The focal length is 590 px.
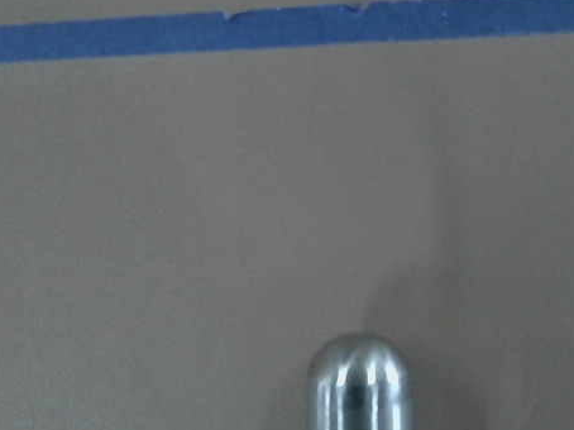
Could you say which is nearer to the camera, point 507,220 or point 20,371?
point 507,220

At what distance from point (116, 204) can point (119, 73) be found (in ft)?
0.113

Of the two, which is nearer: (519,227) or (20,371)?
(519,227)

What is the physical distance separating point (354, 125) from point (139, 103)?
0.057 metres

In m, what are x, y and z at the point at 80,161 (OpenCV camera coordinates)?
(-0.056, -0.014, 0.163)

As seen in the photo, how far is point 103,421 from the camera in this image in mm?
166

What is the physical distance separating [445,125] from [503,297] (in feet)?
0.152

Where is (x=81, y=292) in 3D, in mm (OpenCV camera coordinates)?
(-57, 22, 165)

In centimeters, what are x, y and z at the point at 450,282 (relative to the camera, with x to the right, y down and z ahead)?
(4.2, 1.7, 14.9)

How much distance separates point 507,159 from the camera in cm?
14.5

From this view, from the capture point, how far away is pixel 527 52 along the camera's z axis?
143 mm

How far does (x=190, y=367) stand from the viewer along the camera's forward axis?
0.528 ft

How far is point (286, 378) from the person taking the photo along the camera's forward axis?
0.514ft

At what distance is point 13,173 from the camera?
166mm

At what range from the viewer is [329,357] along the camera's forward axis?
0.147 metres

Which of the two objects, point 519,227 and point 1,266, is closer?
point 519,227

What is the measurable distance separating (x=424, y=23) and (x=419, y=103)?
0.019 meters

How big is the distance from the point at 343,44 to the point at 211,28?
1.35 inches

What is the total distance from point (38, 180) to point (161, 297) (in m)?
0.046

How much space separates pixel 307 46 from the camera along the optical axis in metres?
0.151

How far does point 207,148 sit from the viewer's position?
15.7cm
